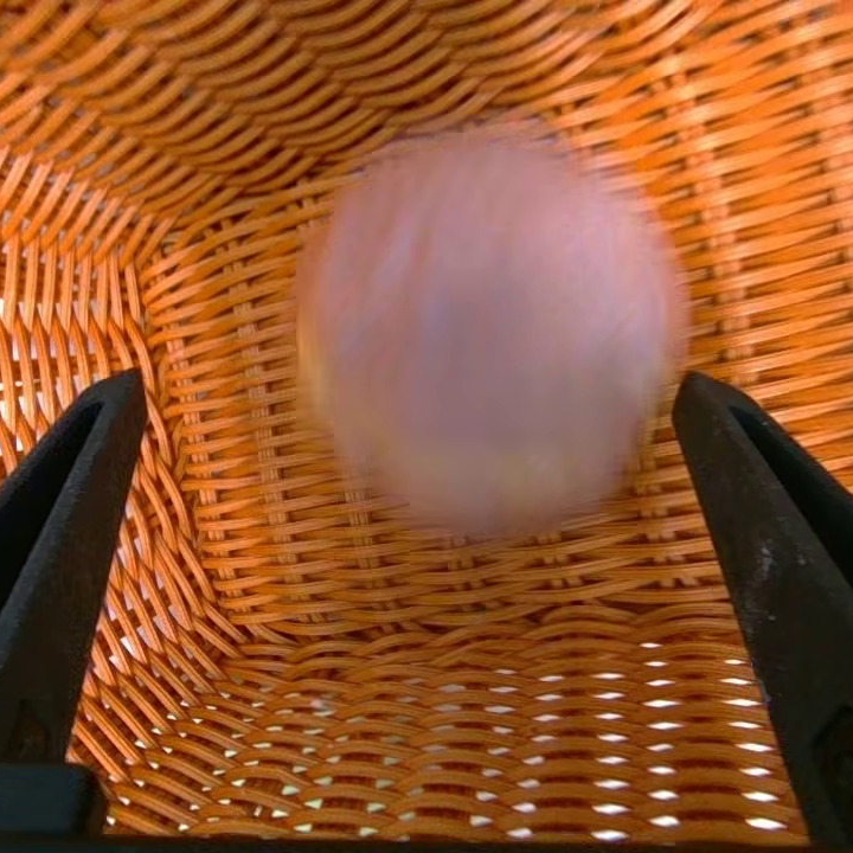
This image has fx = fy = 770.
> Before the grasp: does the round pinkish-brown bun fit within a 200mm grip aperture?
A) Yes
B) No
A
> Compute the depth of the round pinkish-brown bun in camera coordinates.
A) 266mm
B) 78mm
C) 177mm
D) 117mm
C
